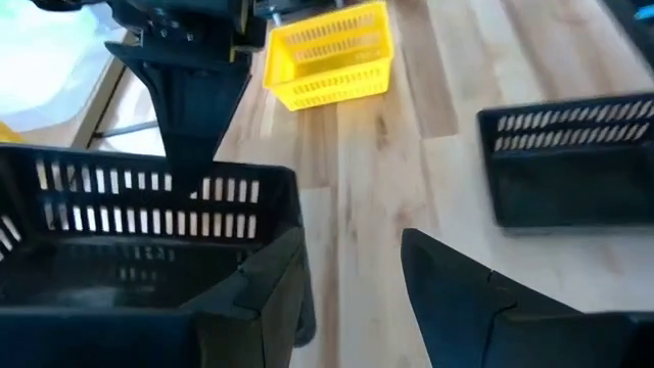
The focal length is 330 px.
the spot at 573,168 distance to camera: 12 inches.
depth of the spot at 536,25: 16 inches.
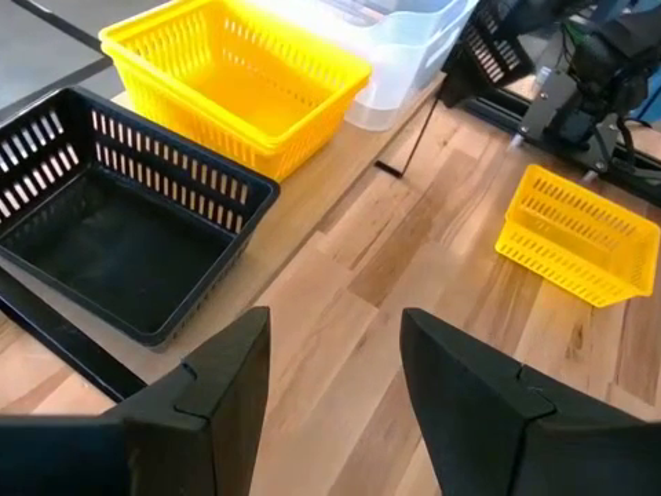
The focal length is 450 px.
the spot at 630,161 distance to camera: 25 inches.
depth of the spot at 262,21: 14 inches.
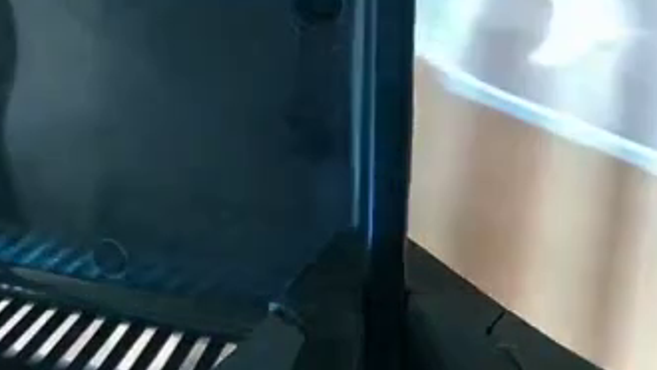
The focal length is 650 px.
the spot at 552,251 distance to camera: 13 inches.
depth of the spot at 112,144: 9 inches.
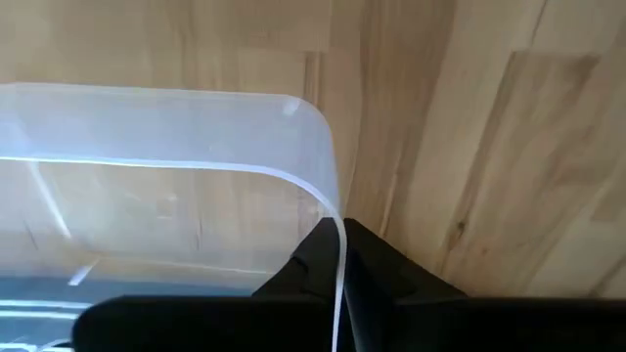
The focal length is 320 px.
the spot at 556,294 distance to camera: 10 inches.
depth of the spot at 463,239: 9 inches.
